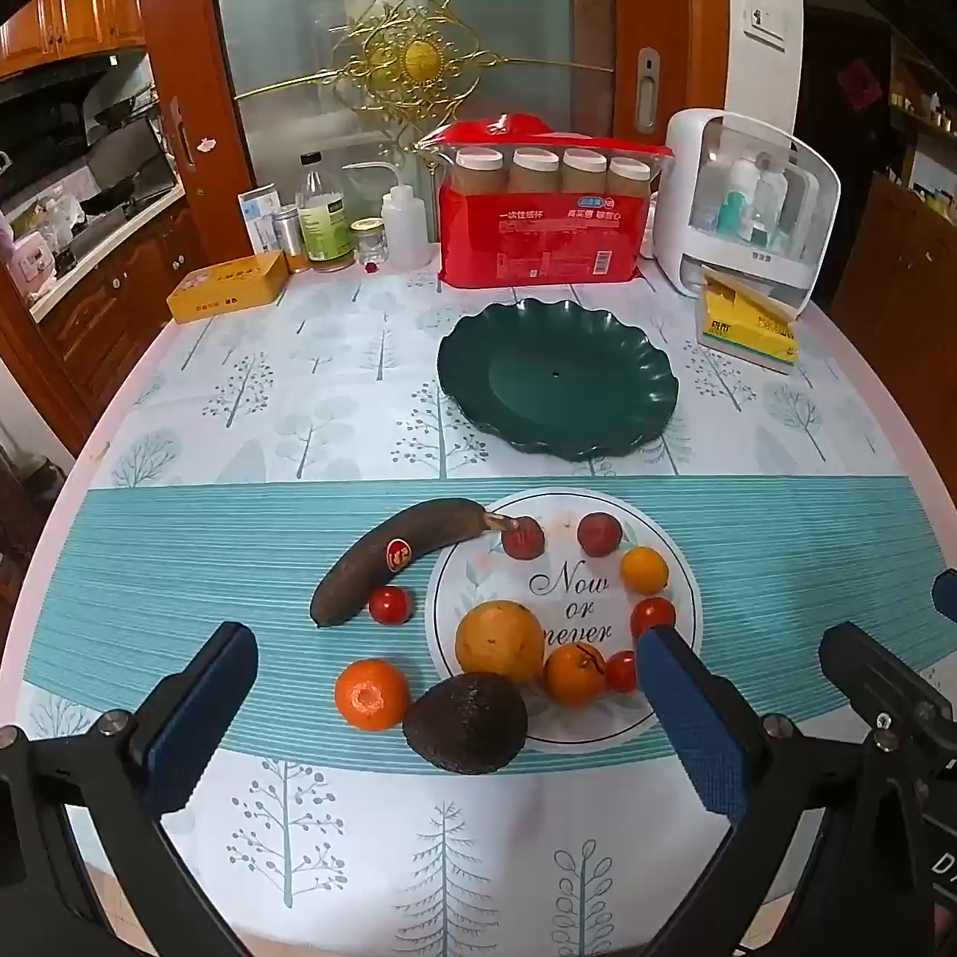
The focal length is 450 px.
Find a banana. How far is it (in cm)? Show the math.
Location: (384, 567)
Edges: (311, 601), (482, 506)
Apparent size = √((482 - 311)² + (601 - 506)²) = 196 px
Real size ≈ 13.7 cm
Distance from the camera = focal length × real size / apparent size = 450 × 13.7 / 196 = 31.5 cm
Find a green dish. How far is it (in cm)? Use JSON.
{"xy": [628, 435], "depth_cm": 36.6}
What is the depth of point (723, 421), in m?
0.399
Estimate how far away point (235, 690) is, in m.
0.094
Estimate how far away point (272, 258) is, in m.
0.588
